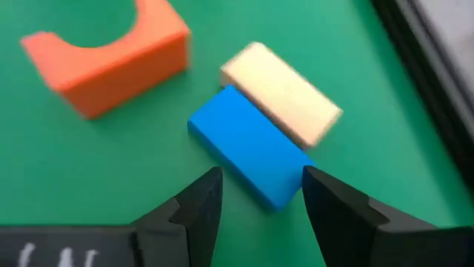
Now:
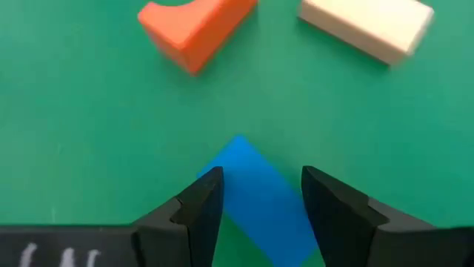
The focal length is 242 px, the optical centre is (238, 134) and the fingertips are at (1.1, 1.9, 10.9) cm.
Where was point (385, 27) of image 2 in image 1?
[296, 116]
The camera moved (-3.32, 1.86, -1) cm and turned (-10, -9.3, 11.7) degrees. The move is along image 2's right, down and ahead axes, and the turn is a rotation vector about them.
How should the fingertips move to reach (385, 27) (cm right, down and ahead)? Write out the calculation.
In image 1: (296, 116)
Lens distortion: small
With the camera's turn undone = (296, 116) rotated by (10, 9.3, -11.7) degrees = (332, 54)
Disparity in x = 332 - 385 = -53 px
Pixels from centre = 332 - 238 = 94 px
Depth = (focal length * move right - pixels from centre * move ahead) / disparity = (242 * (-3.32) - 94 * (-1)) / (-53) = (-803.44 - (-94)) / (-53) = -709.44 / (-53) = 13.4 cm
Right of the camera ≈ 8.3 cm
Down from the camera ≈ -6.0 cm
Offset = (right, down, depth) - fingertips = (8.3, -6.0, 13.4) - (1.1, 1.9, 10.9) = (7.2, -7.9, 2.5) cm
Between the fingers? no
